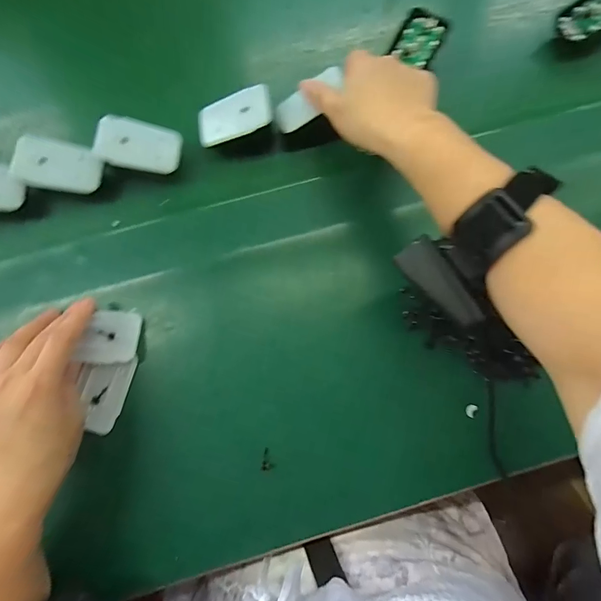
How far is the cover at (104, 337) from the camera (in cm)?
31.8
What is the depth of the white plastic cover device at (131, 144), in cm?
33.0
